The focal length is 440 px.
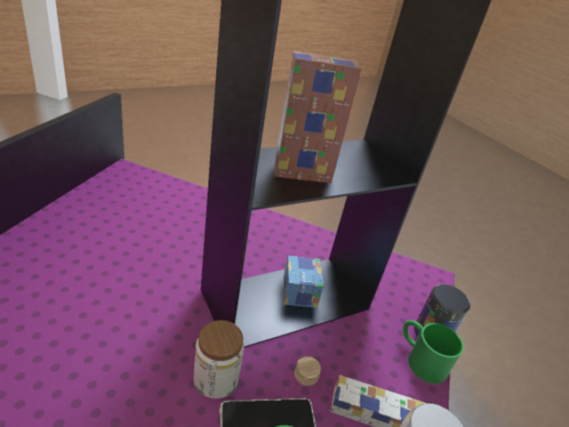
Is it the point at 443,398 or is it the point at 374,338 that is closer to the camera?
the point at 443,398

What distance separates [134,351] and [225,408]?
189mm

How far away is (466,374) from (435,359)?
109.9cm

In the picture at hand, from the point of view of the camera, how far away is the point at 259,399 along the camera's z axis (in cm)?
70.7

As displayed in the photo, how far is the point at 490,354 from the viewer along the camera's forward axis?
5.902 feet

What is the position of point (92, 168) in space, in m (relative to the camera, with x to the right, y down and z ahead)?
(-0.497, -0.117, 1.139)

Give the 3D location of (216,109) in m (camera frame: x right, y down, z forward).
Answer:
(-0.101, -0.155, 0.655)

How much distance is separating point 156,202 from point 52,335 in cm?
43.4

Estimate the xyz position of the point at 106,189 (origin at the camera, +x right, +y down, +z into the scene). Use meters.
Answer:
(-0.452, -0.060, 1.113)

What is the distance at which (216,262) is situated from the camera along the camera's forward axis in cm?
76.4

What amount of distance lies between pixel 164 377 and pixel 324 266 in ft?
1.410

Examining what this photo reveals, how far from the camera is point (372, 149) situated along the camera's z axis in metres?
0.816

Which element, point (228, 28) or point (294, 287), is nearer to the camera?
point (228, 28)

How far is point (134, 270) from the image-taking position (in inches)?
35.50

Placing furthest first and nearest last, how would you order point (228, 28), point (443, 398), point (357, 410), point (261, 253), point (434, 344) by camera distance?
point (261, 253) → point (434, 344) → point (443, 398) → point (357, 410) → point (228, 28)

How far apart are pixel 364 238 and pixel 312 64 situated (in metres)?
0.415

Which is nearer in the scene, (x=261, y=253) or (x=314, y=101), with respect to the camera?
(x=314, y=101)

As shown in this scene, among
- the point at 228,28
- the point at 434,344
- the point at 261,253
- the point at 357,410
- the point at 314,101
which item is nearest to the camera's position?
the point at 228,28

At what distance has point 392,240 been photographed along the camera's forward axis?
814 millimetres

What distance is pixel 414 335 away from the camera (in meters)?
0.881

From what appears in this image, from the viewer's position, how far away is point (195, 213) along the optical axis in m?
1.094

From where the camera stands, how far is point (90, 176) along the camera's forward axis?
44.84 inches
